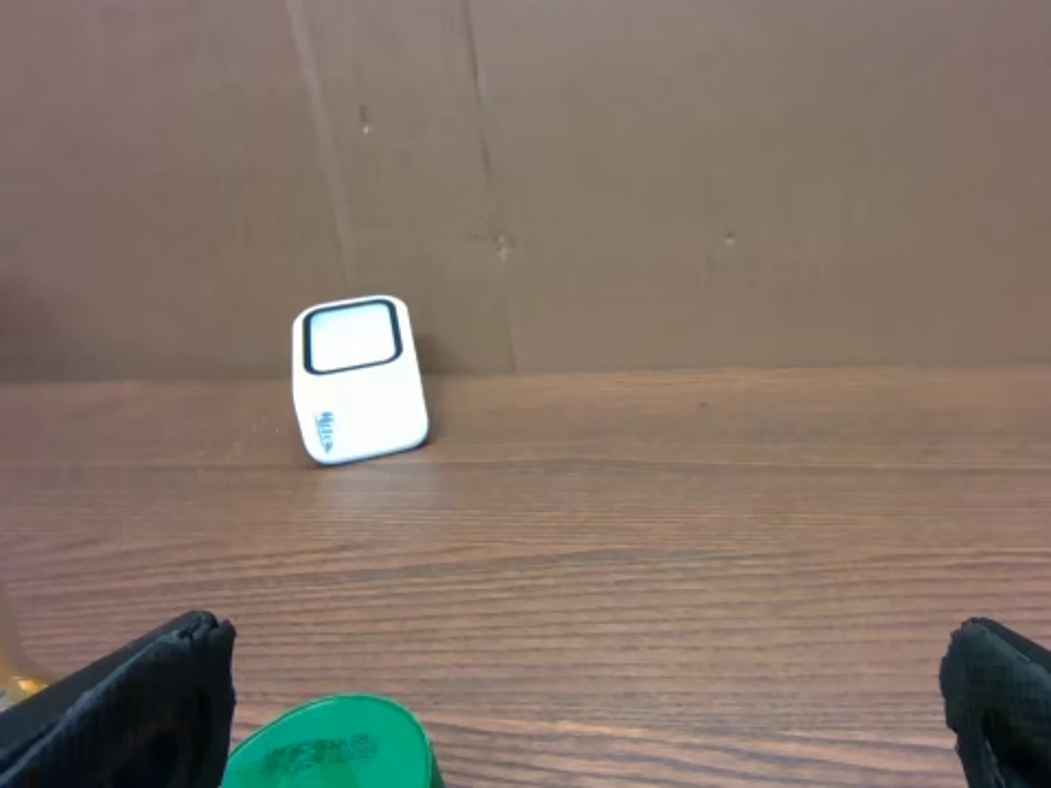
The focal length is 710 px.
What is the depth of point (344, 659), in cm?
34.8
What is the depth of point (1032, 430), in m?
0.50
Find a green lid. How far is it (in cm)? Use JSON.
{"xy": [347, 743], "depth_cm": 20.7}
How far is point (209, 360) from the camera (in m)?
0.70
